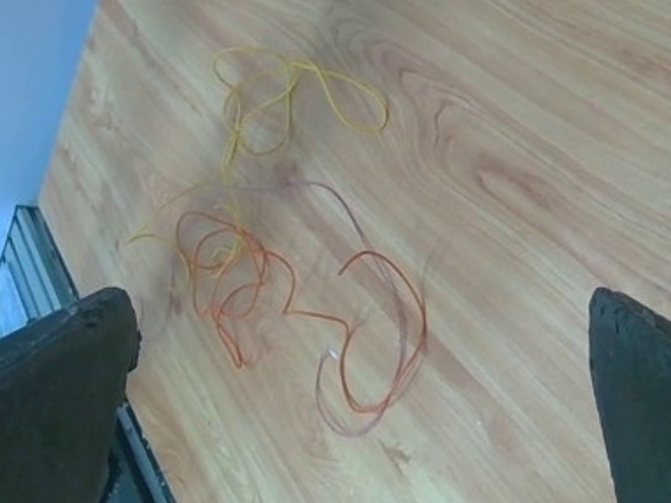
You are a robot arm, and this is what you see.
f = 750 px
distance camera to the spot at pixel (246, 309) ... 0.534 m.
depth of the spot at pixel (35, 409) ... 0.111 m.
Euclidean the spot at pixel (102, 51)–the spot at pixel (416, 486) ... 0.566 m.
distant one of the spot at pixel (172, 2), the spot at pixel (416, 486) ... The spot at pixel (172, 2).
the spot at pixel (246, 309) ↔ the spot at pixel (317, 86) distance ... 0.163 m.
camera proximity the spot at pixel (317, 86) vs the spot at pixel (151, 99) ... The spot at pixel (317, 86).
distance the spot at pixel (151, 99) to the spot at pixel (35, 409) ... 0.594 m.
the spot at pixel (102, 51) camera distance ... 0.769 m.
